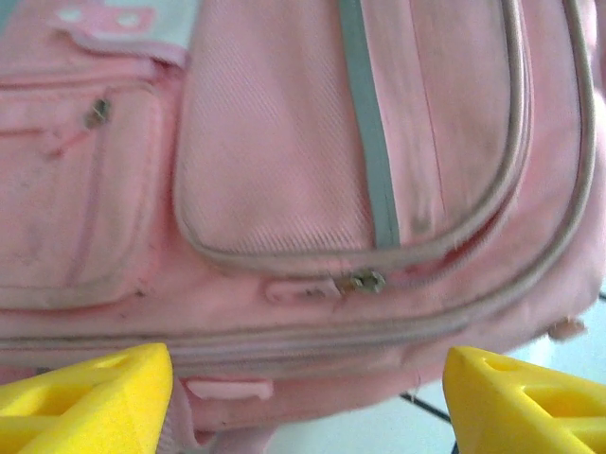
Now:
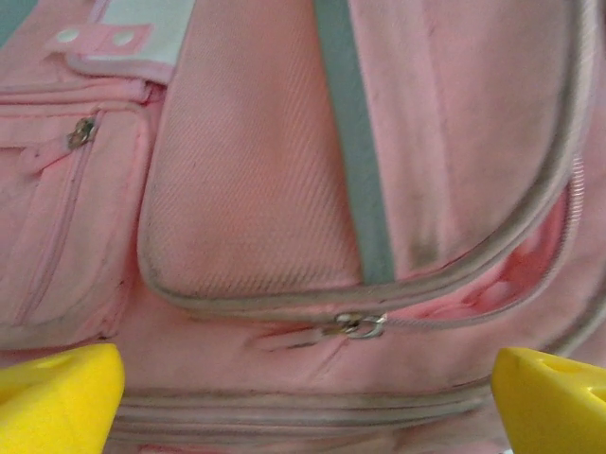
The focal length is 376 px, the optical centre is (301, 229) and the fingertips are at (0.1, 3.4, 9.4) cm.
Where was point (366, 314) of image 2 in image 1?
[374, 270]
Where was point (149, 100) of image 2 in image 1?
[158, 79]
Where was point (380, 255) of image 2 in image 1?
[388, 225]
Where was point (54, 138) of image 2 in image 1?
[70, 119]
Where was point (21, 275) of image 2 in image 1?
[61, 244]
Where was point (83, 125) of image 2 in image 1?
[98, 105]
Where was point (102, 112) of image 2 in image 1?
[116, 92]
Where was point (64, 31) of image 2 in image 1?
[66, 10]
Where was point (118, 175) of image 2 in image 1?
[139, 150]
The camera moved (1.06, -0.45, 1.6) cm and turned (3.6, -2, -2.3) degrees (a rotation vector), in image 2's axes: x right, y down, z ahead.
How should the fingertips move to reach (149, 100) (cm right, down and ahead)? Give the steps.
Match in image 1: (158, 79)
Lens distortion: small
Corrected for the turn = (158, 79) rotated by (-3.6, 2, 2.3) degrees = (181, 102)
Disparity in x = 181 - 149 = 32 px
Pixels from centre = 181 - 301 = -120 px
Depth = (focal length * move right - pixels from centre * move ahead) / disparity = (376 * 1.06 - (-120) * 1.6) / 32 = (398.56 - (-192)) / 32 = 590.56 / 32 = 18.5 cm
Right of the camera = (x - centre x) * depth / focal length = (149 - 301) * 18.5 / 376 = -7.5 cm
Down from the camera = (y - centre y) * depth / focal length = (100 - 229) * 18.5 / 376 = -6.3 cm
From the fingertips = (right, down, depth) - fingertips = (-7.5, -6.3, 18.5) - (0.1, 3.4, 9.4) = (-7.6, -9.7, 9.1) cm
If I closed now, would that point be between the fingertips? no
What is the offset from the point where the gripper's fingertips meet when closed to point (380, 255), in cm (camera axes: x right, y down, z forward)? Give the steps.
Match in image 1: (388, 225)
Lens distortion: small
Corrected for the turn = (388, 225) rotated by (-3.6, 2, 2.3) degrees = (402, 253)
Disparity in x = 402 - 380 = 22 px
Pixels from centre = 402 - 301 = 101 px
Depth = (focal length * move right - pixels from centre * move ahead) / disparity = (376 * 1.06 - 101 * 1.6) / 22 = (398.56 - 161.6) / 22 = 236.96 / 22 = 10.8 cm
Right of the camera = (x - centre x) * depth / focal length = (380 - 301) * 10.8 / 376 = 2.3 cm
Down from the camera = (y - centre y) * depth / focal length = (255 - 229) * 10.8 / 376 = 0.7 cm
From the fingertips = (right, down, depth) - fingertips = (2.3, 0.7, 10.8) - (0.1, 3.4, 9.4) = (2.2, -2.7, 1.4) cm
If I closed now, would that point be between the fingertips? no
